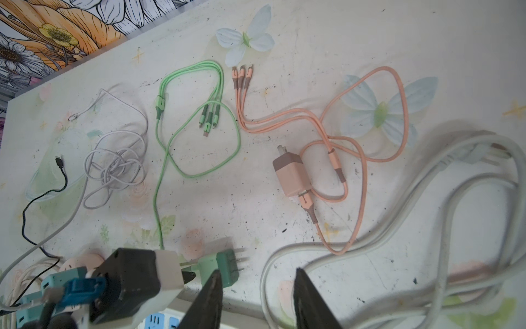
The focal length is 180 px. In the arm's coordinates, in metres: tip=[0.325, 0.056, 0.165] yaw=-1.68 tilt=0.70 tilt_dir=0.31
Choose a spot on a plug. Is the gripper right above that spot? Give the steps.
Plug: pixel (289, 167)
Spot straight below the gripper: (298, 234)
Error right in the image ≈ -0.003 m
Error up in the image ≈ 0.075 m
Image right, in the arm's axes = (cos(yaw), sin(yaw)) = (cos(-1.68), sin(-1.68)) = (-0.109, -0.994)
Image up, in the arm's axes = (-sin(yaw), cos(yaw)) = (0.994, -0.109)
Move = error right × image right + error up × image up = -0.003 × (-0.109, -0.994) + 0.075 × (0.994, -0.109) = (0.075, -0.005) m
Target = tip + move = (0.325, 0.056) + (0.075, -0.005) = (0.400, 0.051) m
Distance to move = √(0.075² + (-0.005)²) = 0.075 m
Lined up (within 0.02 m)? 0.075 ≥ 0.02, so no
